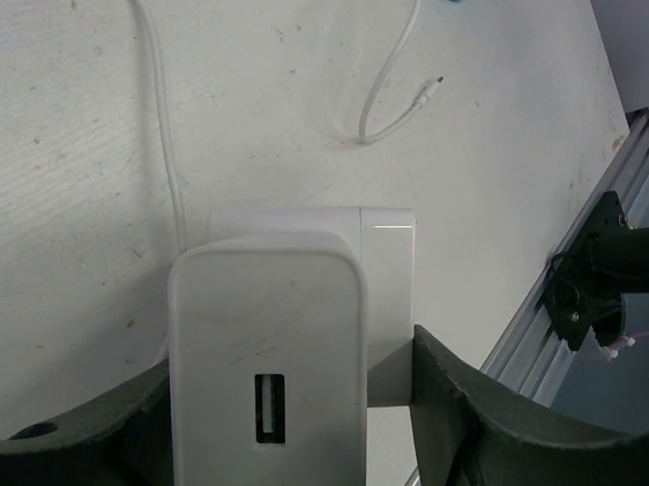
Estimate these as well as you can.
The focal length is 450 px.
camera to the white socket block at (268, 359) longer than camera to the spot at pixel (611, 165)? No
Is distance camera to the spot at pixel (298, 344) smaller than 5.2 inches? Yes
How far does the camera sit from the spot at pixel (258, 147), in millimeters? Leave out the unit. 236
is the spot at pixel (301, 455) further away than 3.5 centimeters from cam Yes
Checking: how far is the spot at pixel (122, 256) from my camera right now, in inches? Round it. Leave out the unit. 8
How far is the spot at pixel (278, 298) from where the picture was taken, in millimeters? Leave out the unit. 77
